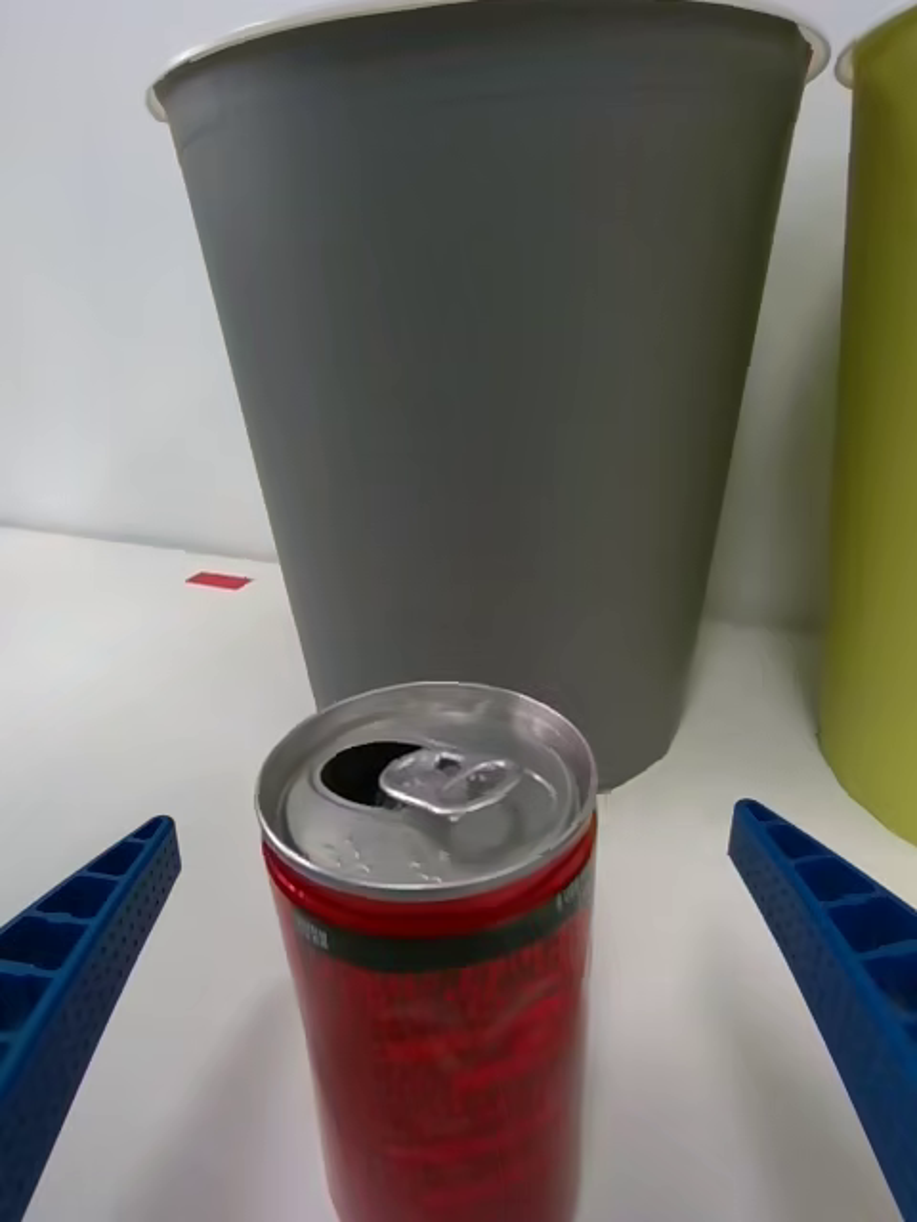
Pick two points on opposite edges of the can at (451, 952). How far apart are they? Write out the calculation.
Real size ≈ 4.5 cm
Edge pixels: (287, 952), (587, 952)
Size in the image = 587 - 287 = 300 px
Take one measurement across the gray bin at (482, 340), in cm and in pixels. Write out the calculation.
Real size ≈ 16.6 cm
Edge pixels: (218, 307), (739, 410)
Size in the image = √((739 - 218)² + (410 - 307)²) = 531 px
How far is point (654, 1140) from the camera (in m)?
0.163
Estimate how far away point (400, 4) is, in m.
0.152
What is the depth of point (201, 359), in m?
0.488
